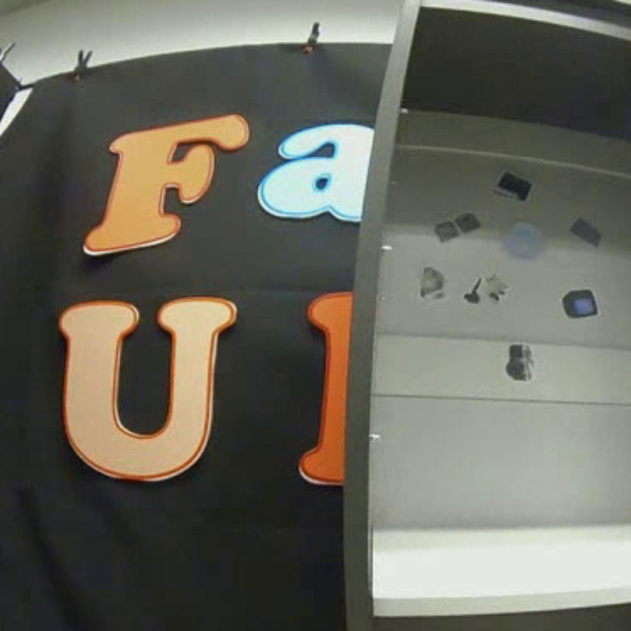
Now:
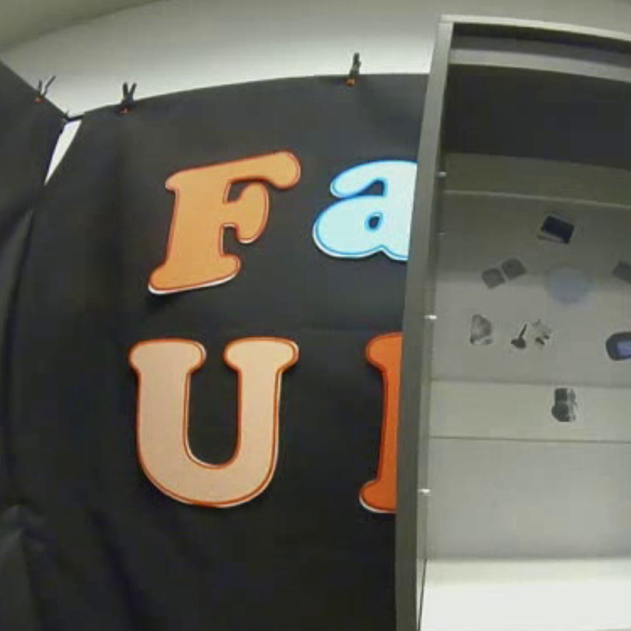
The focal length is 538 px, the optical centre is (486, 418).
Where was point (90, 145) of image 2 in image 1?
[38, 112]
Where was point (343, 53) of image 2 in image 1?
[302, 23]
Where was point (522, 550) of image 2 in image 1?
[475, 520]
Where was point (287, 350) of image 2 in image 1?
[225, 310]
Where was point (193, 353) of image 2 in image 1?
[126, 316]
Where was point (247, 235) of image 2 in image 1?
[189, 195]
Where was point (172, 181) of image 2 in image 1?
[117, 143]
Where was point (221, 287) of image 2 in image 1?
[159, 248]
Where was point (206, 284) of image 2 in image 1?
[143, 244]
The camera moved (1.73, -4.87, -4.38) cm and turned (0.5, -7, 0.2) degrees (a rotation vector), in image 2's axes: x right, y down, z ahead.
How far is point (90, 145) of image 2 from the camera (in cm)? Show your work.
Same point in image 1: (38, 112)
Lens distortion: too large to triangulate
Depth by eye: about 79.8 cm
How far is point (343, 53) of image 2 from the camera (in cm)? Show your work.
Same point in image 1: (302, 23)
Lens distortion: too large to triangulate
Depth by eye: about 91.8 cm
